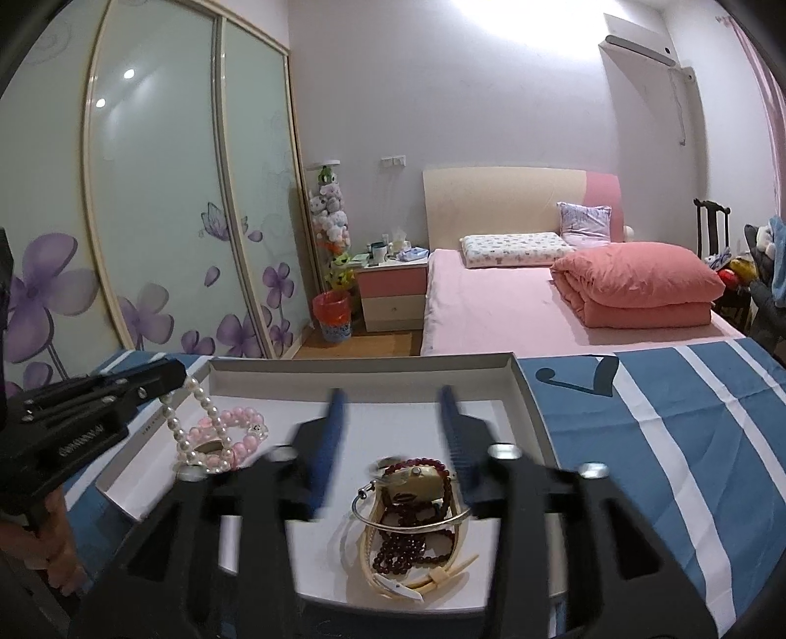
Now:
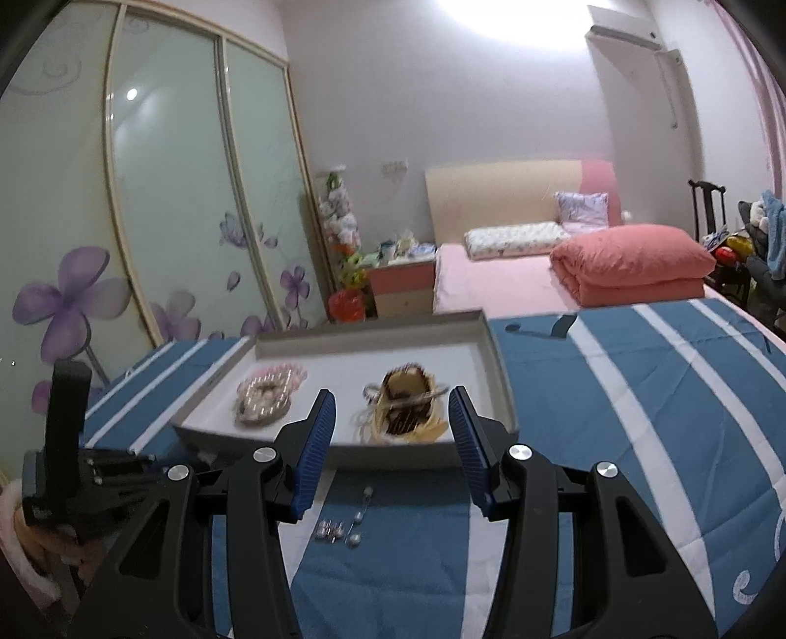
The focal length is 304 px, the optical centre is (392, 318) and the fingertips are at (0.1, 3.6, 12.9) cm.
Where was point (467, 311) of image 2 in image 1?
[491, 354]
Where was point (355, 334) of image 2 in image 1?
[338, 373]
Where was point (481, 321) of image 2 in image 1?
[510, 370]
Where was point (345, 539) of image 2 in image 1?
out of view
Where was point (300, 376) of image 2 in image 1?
[259, 433]
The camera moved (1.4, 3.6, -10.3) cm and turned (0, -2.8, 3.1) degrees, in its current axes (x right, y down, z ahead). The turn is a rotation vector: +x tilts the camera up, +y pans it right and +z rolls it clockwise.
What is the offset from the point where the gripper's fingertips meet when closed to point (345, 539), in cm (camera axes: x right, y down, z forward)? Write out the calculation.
Same point in image 1: out of view, so can't triangulate
Depth by eye ≈ 15.6 cm
Right of the camera ≈ -3.0 cm
Down from the camera ≈ 14.2 cm
Offset = (right, down, depth) − fingertips = (-3.0, 14.2, 15.6) − (0.1, 3.6, 12.9) = (-3.1, 10.6, 2.7) cm
Between the fingers? no
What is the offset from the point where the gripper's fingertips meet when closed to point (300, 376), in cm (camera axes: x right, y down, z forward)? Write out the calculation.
Same point in image 1: (259, 433)
Lens distortion: too large to triangulate
Depth by eye ≈ 34.2 cm
Right of the camera ≈ -10.8 cm
Down from the camera ≈ 6.7 cm
Offset = (right, down, depth) − fingertips = (-10.8, 6.7, 34.2) − (0.1, 3.6, 12.9) = (-10.9, 3.1, 21.3) cm
Between the fingers? no
